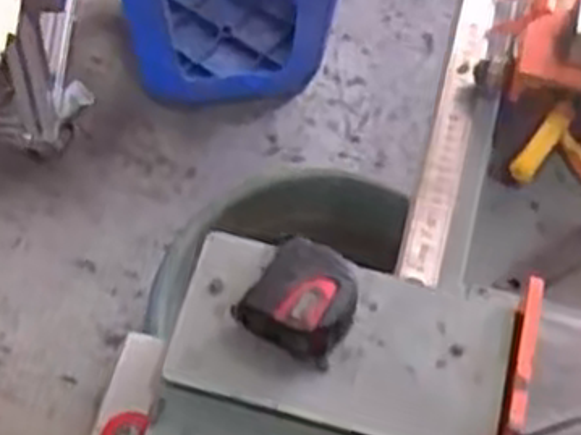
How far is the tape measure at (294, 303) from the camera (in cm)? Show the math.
Endpoints: (335, 251), (271, 345)
True size ≈ 7.1 cm
Size in the image = √((335 - 271)² + (345 - 251)²) = 114 px
Focal length ≈ 1150 px
Depth = focal length × true size / size in the image = 1150 × 7.1 / 114 = 71.6 cm
